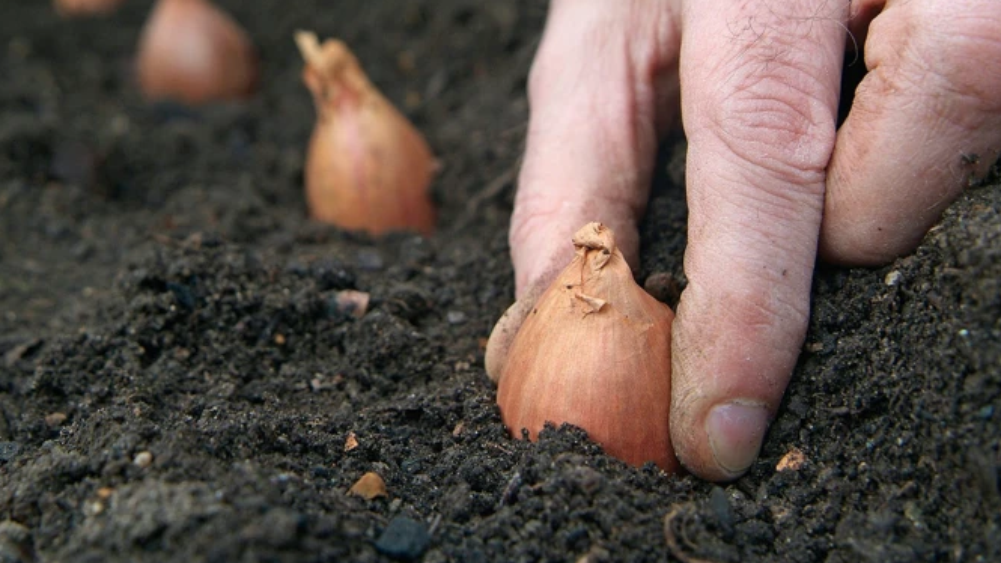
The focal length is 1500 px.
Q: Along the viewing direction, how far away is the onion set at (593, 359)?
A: 0.24 metres.
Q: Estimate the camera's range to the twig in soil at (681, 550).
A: 0.23 metres.
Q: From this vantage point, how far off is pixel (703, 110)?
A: 0.25 metres.
